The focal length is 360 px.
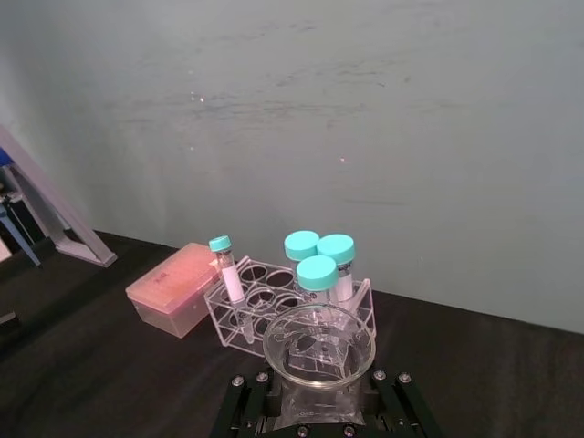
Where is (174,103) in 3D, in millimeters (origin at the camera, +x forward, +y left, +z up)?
(843, 275, 274)

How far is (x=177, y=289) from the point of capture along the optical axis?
16.87 inches

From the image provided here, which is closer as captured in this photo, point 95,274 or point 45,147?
point 95,274

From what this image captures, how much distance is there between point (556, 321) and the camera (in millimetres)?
640

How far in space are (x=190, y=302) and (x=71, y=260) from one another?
364 millimetres

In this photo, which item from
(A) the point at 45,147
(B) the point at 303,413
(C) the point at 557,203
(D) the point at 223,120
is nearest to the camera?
(B) the point at 303,413

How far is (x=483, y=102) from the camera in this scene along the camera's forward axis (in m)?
0.528

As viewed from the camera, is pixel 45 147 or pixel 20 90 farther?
pixel 45 147

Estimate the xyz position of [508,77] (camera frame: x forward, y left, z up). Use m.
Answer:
(0.497, -0.303, 0.200)

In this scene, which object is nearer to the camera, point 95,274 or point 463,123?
point 463,123

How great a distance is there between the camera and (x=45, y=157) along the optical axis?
52.00 inches

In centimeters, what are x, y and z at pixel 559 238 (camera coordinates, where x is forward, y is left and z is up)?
(56.8, -42.8, -3.0)

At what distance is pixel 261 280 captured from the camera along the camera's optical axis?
15.34 inches

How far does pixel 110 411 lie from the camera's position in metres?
0.361

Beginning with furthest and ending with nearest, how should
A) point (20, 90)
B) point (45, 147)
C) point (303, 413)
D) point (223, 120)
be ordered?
point (45, 147) > point (20, 90) > point (223, 120) > point (303, 413)

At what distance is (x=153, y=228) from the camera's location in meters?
1.183

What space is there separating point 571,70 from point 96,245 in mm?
746

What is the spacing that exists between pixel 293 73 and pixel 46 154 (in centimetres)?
111.2

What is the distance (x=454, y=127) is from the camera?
0.564 meters

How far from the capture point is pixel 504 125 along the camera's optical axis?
529mm

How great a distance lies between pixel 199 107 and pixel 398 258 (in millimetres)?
549

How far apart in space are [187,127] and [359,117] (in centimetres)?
43.8

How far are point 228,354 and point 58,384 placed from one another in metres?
0.199
